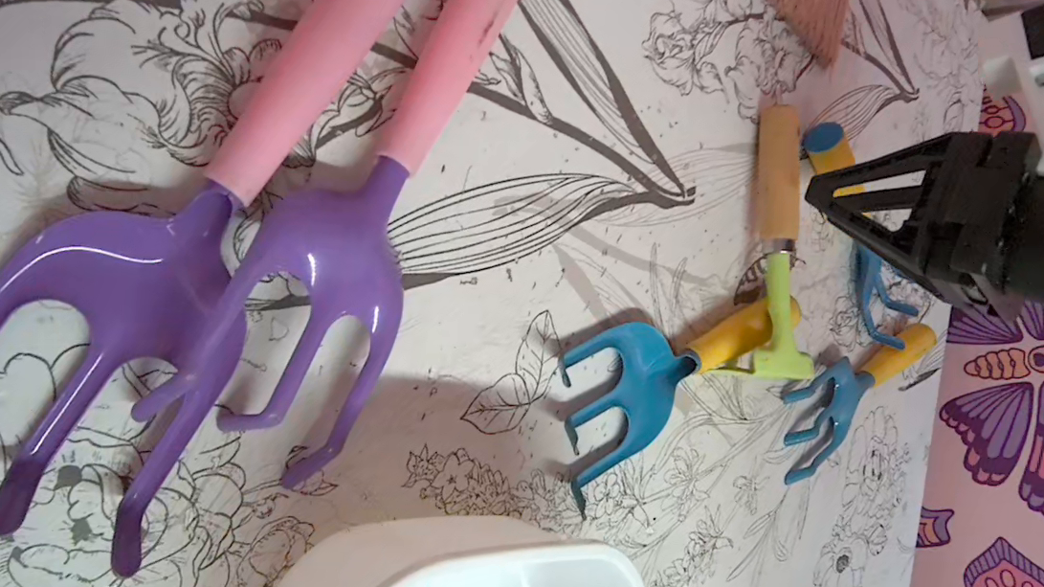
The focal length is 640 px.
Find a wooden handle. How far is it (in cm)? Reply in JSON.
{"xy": [777, 150], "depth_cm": 39.3}
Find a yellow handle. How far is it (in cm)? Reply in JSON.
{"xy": [744, 329], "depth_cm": 38.3}
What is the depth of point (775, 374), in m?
0.378
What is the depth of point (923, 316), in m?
0.597
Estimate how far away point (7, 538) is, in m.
0.191
